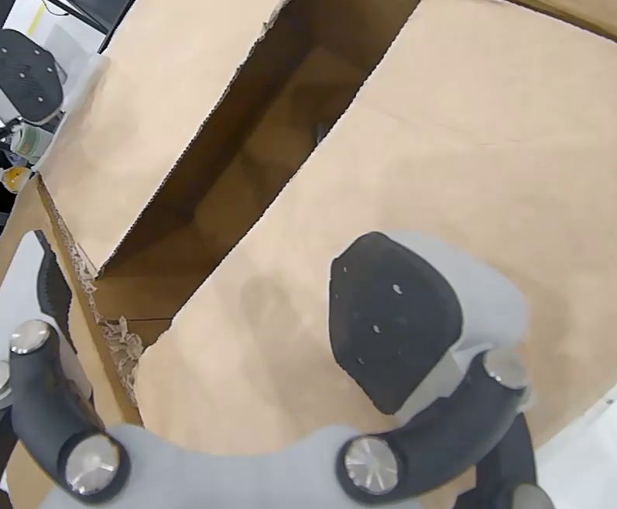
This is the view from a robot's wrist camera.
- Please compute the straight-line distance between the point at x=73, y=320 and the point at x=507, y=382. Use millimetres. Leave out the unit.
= 215
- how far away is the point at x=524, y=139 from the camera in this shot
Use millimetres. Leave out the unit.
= 111
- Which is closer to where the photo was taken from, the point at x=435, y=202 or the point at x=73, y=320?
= point at x=435, y=202
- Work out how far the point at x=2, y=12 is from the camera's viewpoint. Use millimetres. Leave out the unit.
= 426
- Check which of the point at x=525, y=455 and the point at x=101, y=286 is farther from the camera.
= point at x=101, y=286
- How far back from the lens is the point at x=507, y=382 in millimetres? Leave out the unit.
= 77
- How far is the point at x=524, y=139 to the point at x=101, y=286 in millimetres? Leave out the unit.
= 228
